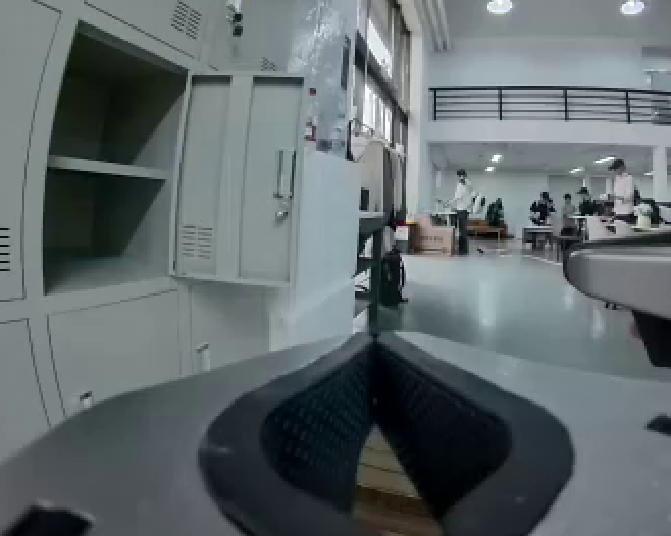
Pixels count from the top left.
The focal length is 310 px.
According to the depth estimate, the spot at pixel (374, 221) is 2.02 m from the camera.
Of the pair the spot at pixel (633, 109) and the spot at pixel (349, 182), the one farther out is the spot at pixel (633, 109).
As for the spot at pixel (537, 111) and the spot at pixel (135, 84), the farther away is the spot at pixel (537, 111).
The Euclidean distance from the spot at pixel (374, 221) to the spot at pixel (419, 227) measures 3.08 m.
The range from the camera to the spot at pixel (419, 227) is 4.88 m.
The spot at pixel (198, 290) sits 0.68 m from the camera.
